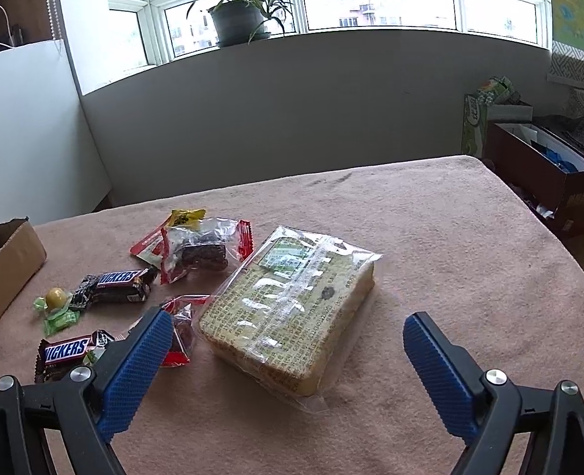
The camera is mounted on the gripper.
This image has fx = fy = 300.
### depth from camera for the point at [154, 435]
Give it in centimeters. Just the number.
14.1

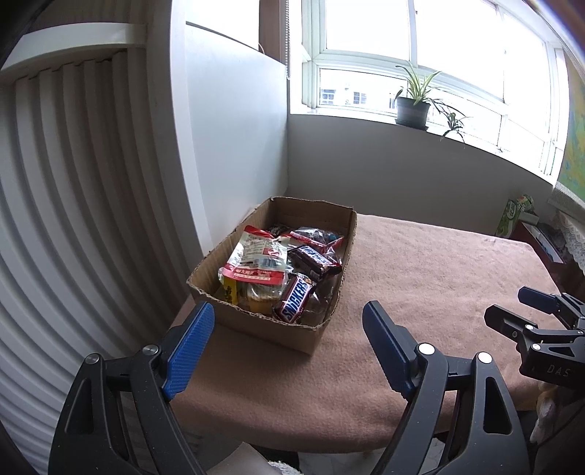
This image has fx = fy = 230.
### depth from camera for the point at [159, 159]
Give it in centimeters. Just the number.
24.8

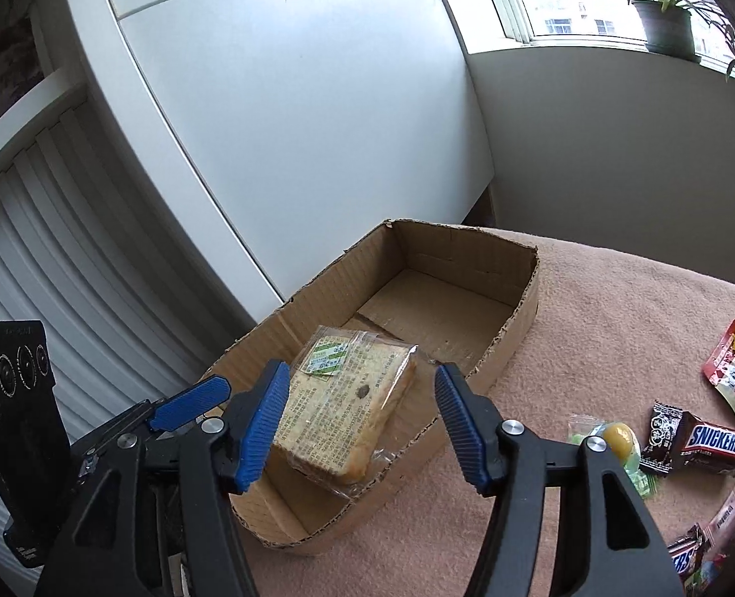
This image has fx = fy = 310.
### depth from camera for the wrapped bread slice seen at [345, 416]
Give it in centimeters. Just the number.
18.4

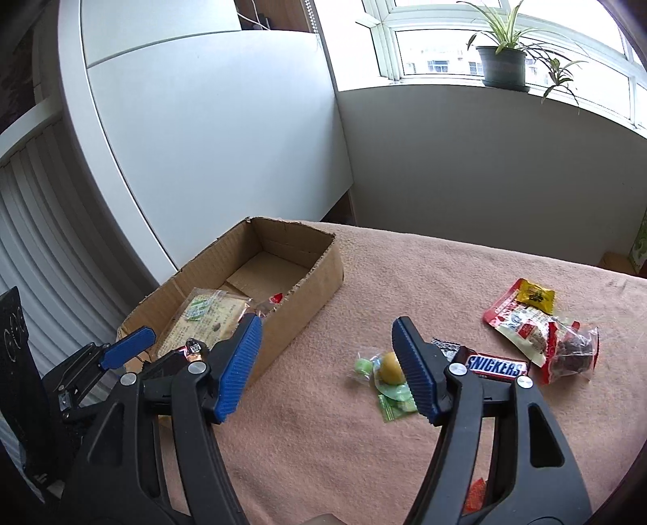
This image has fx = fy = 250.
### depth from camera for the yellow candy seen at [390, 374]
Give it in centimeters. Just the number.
18.4

